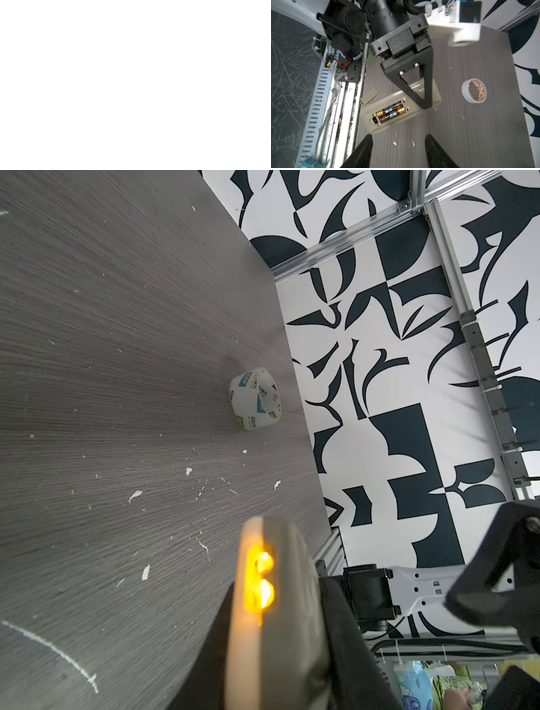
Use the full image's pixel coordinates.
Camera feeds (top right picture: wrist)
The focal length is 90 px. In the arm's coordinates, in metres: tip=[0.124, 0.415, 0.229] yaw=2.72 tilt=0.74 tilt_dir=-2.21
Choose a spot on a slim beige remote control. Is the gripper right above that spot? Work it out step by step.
Slim beige remote control: at (367, 116)
Where the gripper would land: (390, 127)
Offset right in the image ≈ -0.039 m
Offset up in the image ≈ 0.018 m
Image right, in the arm's axes = (cos(yaw), sin(yaw)) = (cos(2.72), sin(2.72)) = (-0.912, 0.409)
Image up, in the arm's axes = (-sin(yaw), cos(yaw)) = (-0.409, -0.912)
Move = offset right × image right + offset up × image up = -0.039 × (-0.912, 0.409) + 0.018 × (-0.409, -0.912) = (0.028, -0.032) m
Target = tip + move = (0.124, 0.415) + (0.028, -0.032) = (0.152, 0.383) m
Distance to move = √(0.028² + (-0.032)²) = 0.043 m
Lined up (within 0.02 m)? 0.043 ≥ 0.02, so no
